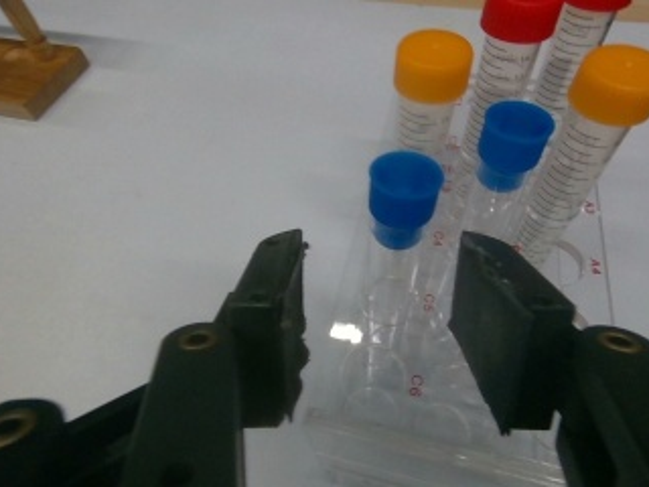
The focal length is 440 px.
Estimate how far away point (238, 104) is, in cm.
30.1
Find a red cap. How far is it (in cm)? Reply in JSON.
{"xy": [518, 21], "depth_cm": 12.0}
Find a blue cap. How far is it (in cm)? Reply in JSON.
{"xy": [406, 177], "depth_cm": 10.0}
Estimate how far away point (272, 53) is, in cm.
33.4
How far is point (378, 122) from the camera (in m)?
0.283
